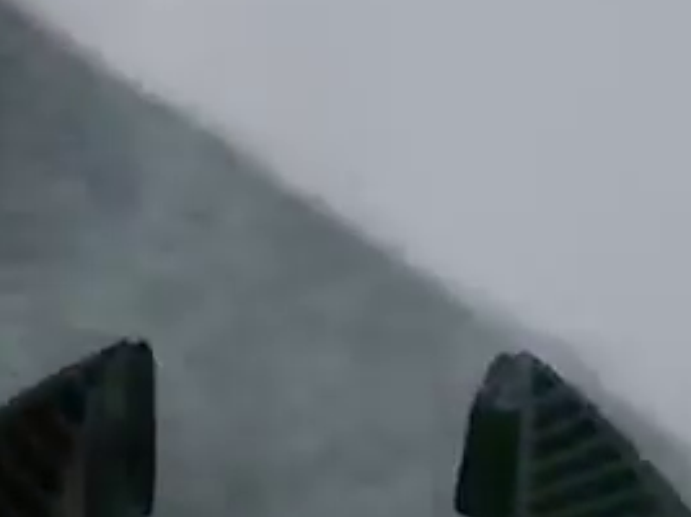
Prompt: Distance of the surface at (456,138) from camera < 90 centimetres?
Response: Yes

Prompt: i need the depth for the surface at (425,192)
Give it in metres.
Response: About 0.424 metres

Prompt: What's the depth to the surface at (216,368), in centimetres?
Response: About 35.8 centimetres

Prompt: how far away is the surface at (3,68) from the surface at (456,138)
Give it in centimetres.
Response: About 15.5 centimetres

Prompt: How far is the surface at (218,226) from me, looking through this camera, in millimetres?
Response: About 387 millimetres

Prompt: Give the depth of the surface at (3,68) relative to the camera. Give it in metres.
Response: About 0.358 metres

